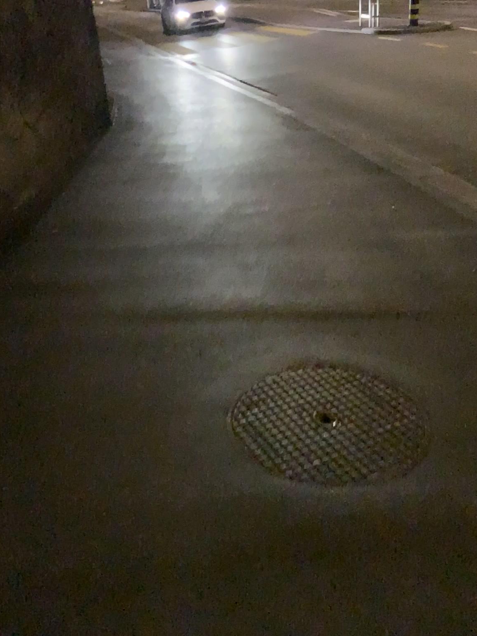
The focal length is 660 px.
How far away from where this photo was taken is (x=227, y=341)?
9.64ft

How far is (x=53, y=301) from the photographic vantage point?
11.2 feet

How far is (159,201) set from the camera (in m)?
4.81

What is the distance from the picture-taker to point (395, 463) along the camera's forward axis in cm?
217

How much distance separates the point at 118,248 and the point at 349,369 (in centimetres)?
189

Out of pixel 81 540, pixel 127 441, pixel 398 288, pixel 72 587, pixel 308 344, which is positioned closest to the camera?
pixel 72 587

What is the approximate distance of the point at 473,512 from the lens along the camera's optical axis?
196cm

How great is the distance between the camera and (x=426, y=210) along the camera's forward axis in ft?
14.5

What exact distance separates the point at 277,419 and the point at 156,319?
975 millimetres

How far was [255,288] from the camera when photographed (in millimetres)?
3418

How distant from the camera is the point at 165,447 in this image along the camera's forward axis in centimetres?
231

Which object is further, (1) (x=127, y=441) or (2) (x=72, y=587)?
(1) (x=127, y=441)

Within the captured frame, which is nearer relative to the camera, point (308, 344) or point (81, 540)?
point (81, 540)

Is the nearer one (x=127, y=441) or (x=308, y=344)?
(x=127, y=441)

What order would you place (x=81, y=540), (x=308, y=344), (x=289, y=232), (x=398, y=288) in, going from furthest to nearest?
(x=289, y=232)
(x=398, y=288)
(x=308, y=344)
(x=81, y=540)

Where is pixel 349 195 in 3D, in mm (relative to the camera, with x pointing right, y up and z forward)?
(805, 893, 4782)

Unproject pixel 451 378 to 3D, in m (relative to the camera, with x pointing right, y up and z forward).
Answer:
(0.83, -0.24, 2.59)

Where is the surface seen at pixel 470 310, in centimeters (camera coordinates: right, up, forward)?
(108, 4, 309)

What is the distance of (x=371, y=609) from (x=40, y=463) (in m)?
1.18

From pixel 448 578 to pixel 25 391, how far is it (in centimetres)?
171

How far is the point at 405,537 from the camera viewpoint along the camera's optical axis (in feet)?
6.20

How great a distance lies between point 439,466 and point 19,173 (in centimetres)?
386

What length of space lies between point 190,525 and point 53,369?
1121 millimetres
